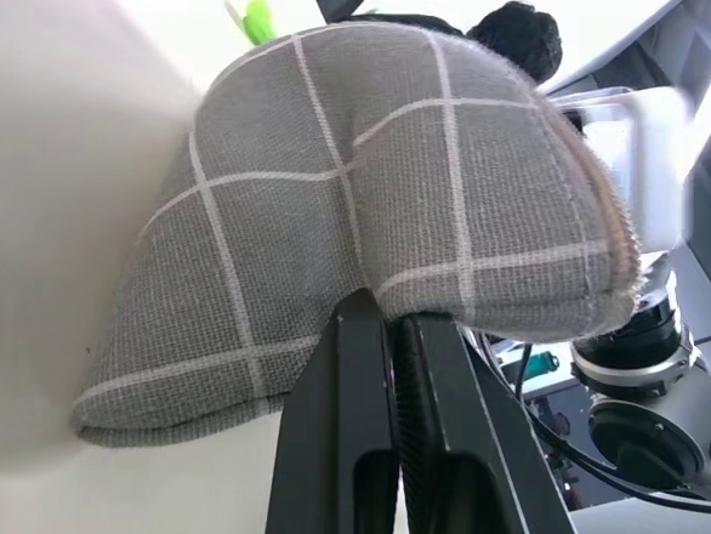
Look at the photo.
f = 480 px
<question>What's the z-distance of the spot at 141,391 from the camera?</question>
<answer>approximately 3.3in</answer>
<question>How far does the spot at 177,398 lie from the point of view of this shot?</question>
<answer>approximately 3.4in</answer>
<question>how far behind the spot at 212,234, depth-wise, is the spot at 312,50?</question>
<answer>approximately 1.3in</answer>
<question>How far away from the viewer does the spot at 86,95 sit?</question>
<answer>approximately 6.1in</answer>
<question>Less than 23in from the camera: is that where the spot at 589,358 is?</question>
<answer>yes</answer>
<question>From the camera, how far is the spot at 280,378?</question>
<answer>approximately 3.6in</answer>
<question>how far the spot at 141,391 from the spot at 312,50</question>
<answer>approximately 3.9in</answer>
